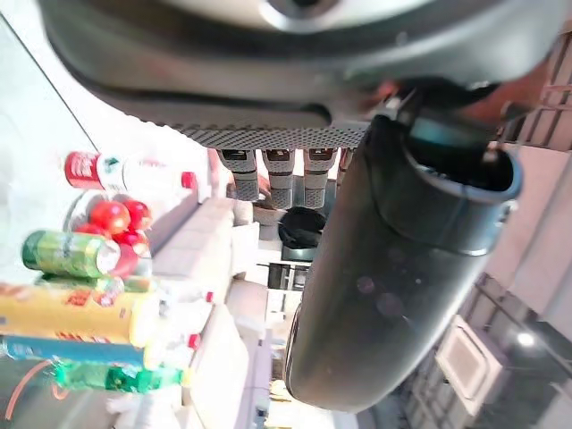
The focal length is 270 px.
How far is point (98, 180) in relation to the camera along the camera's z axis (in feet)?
1.425

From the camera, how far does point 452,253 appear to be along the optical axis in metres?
0.054

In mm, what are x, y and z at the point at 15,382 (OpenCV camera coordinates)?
(-422, 230, 395)

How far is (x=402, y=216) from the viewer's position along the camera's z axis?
5.2cm

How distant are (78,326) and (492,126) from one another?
17.66 inches

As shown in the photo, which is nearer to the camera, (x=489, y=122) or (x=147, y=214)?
(x=489, y=122)

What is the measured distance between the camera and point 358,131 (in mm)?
73

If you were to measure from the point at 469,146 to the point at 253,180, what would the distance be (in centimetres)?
11.7

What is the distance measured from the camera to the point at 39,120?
39.6cm

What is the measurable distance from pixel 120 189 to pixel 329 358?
485 mm

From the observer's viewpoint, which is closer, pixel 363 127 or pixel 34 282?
pixel 363 127

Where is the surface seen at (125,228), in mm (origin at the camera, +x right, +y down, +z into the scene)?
(-341, 0, 537)

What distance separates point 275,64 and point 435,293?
0.183 feet

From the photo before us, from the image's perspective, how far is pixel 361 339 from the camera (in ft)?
0.232

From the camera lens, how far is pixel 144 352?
0.378m

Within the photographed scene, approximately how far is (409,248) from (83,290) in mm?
440

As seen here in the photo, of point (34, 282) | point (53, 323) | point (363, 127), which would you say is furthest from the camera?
point (34, 282)

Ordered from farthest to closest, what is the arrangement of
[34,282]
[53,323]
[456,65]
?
1. [34,282]
2. [53,323]
3. [456,65]

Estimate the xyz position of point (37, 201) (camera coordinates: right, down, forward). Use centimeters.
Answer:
(-39.2, -4.1, 40.4)

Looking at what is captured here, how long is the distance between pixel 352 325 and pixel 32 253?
50.0 centimetres

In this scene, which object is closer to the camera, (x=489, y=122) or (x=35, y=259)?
(x=489, y=122)

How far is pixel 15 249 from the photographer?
37.5 centimetres

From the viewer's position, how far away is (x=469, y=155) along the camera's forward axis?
0.053 metres
